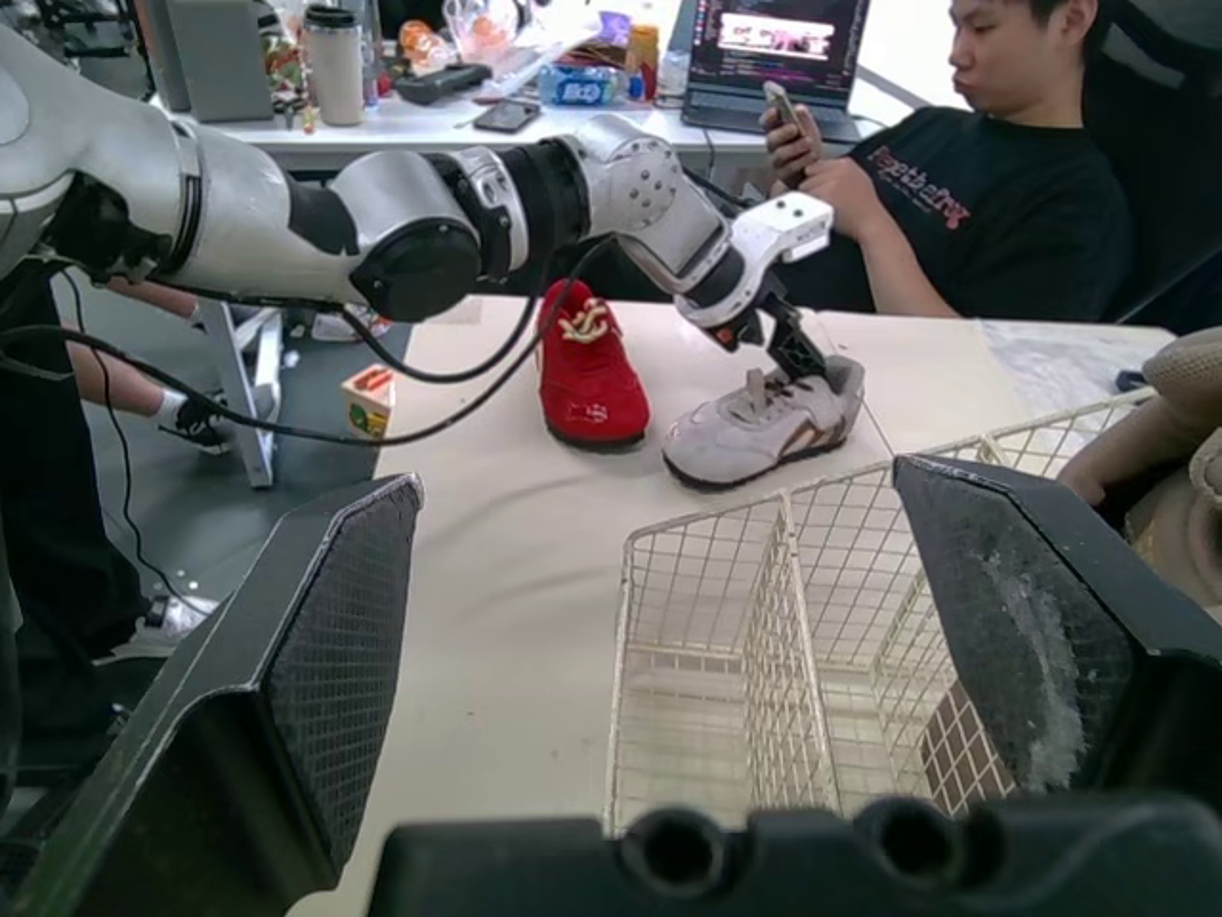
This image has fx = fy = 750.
Does the small red shoe come in narrower than 5 cm? Yes or no?
Answer:
No
In the image, to move the small red shoe to the basket at pixel (718,673), is the direction down or up?
Answer:
down
